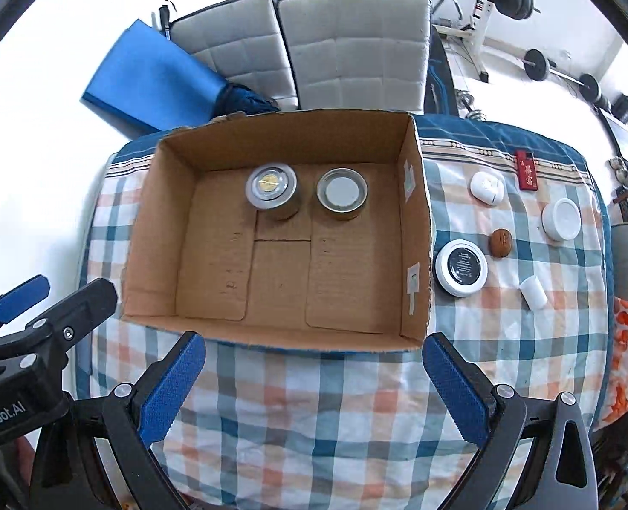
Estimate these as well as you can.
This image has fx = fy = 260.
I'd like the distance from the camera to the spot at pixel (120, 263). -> Roughly 15.2 inches from the viewpoint.
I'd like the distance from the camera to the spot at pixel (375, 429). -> Roughly 10.8 inches from the viewpoint.
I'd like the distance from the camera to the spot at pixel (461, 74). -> Roughly 47.3 inches from the viewpoint.
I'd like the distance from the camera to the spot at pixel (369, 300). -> Roughly 12.4 inches from the viewpoint.
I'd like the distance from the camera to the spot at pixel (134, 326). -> Roughly 14.0 inches from the viewpoint.
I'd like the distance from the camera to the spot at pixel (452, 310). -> Roughly 11.7 inches from the viewpoint.
